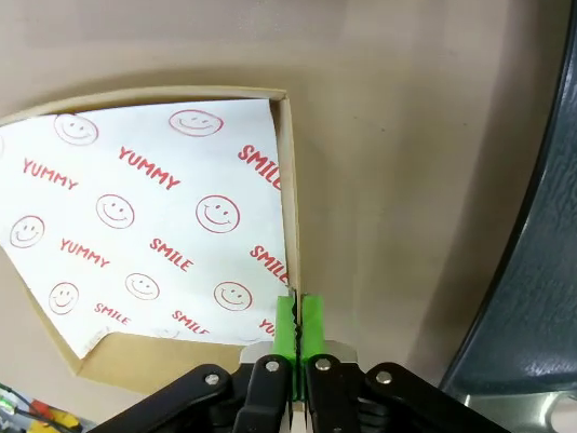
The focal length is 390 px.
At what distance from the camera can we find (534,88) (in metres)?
0.11

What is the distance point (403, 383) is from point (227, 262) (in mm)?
82

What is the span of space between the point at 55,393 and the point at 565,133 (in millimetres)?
364

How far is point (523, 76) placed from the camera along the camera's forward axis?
11.2cm

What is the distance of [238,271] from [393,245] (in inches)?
2.44

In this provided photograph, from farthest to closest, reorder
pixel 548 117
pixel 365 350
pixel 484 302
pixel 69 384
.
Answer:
pixel 69 384
pixel 365 350
pixel 484 302
pixel 548 117

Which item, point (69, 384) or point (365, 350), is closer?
point (365, 350)

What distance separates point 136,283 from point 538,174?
0.553 feet

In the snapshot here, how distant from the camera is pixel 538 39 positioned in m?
0.10

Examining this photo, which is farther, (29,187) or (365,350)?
(365,350)

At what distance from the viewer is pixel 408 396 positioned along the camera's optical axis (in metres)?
0.09

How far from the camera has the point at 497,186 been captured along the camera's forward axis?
0.437ft

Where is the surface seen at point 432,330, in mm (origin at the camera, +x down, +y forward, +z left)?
(54, 171, -68)

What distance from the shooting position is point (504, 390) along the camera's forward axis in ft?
0.61

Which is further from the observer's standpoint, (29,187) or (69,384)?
(69,384)

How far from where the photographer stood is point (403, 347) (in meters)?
0.18

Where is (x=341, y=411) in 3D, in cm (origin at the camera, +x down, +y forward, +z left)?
(4.4, 8.1, -1.2)

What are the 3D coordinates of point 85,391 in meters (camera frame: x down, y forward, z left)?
(0.128, 0.242, 0.149)

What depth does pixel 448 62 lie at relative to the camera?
0.375 feet

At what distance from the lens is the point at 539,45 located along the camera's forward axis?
0.346 feet

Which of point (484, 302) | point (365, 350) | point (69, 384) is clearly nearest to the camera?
point (484, 302)

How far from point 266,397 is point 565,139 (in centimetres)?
13.0

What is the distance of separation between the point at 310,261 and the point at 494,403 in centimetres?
14.3
